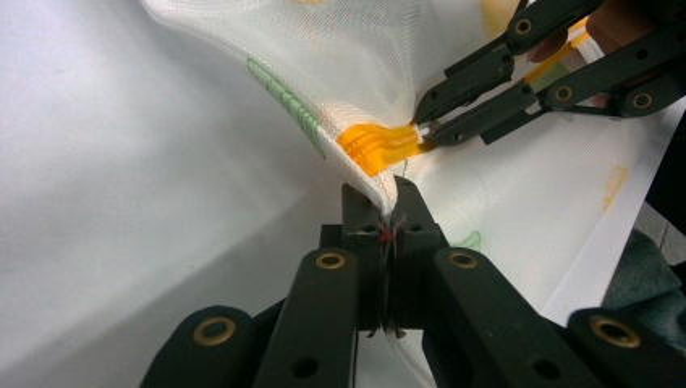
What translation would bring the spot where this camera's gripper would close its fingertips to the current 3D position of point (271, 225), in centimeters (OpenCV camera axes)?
(-3.4, 0.3, 0.6)

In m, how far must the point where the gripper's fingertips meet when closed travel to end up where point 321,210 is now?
0.017

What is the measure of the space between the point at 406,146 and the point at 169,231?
105mm

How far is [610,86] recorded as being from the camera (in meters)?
0.139

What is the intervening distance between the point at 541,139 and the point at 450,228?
99mm

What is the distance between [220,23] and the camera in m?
0.110

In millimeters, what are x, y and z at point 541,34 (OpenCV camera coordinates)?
(85, -69, 150)

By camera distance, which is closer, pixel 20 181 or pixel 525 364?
pixel 525 364

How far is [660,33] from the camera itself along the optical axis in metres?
0.131

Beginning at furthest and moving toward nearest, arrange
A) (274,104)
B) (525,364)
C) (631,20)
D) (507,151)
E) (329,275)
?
(507,151) > (631,20) > (274,104) > (329,275) > (525,364)

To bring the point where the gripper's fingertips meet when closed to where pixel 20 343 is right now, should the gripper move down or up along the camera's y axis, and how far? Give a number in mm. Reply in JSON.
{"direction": "down", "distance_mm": 27}

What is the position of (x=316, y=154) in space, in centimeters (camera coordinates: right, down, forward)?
(-0.9, -1.4, 12.3)

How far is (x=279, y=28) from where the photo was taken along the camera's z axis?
135 millimetres

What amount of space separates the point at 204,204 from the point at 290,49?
0.068m

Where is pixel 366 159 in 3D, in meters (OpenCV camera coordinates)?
(0.007, -0.011, 0.108)

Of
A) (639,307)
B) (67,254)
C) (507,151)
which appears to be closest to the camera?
(67,254)

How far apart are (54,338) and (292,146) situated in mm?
80

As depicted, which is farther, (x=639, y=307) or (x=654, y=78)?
(x=639, y=307)

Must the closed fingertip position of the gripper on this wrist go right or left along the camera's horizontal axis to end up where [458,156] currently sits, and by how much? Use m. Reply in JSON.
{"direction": "right", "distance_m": 0.050}

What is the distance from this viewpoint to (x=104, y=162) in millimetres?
101

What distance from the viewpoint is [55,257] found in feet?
0.293

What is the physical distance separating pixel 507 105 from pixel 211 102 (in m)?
0.122

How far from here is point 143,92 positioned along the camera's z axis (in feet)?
0.372

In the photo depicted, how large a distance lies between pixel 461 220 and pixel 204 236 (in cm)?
11.9

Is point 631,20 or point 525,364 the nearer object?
point 525,364

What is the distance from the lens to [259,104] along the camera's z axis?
113 millimetres

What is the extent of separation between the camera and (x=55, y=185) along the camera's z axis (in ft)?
0.310
